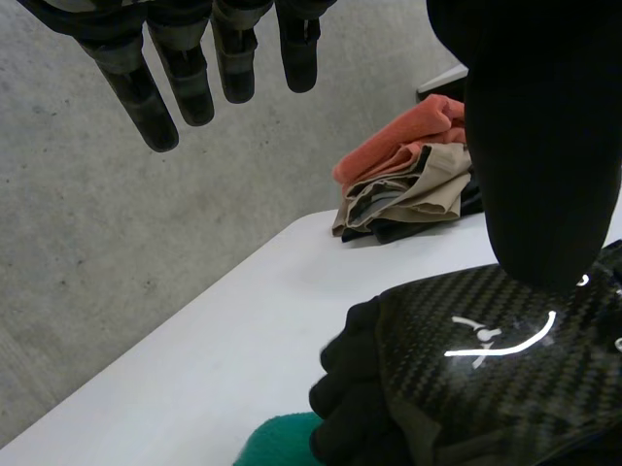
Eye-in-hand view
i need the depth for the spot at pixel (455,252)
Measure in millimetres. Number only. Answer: 500
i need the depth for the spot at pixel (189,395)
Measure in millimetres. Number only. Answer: 437
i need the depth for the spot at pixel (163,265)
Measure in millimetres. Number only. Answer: 712
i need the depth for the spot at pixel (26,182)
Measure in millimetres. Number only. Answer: 562
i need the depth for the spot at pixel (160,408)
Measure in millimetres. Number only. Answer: 437
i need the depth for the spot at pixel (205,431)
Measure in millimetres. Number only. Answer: 368
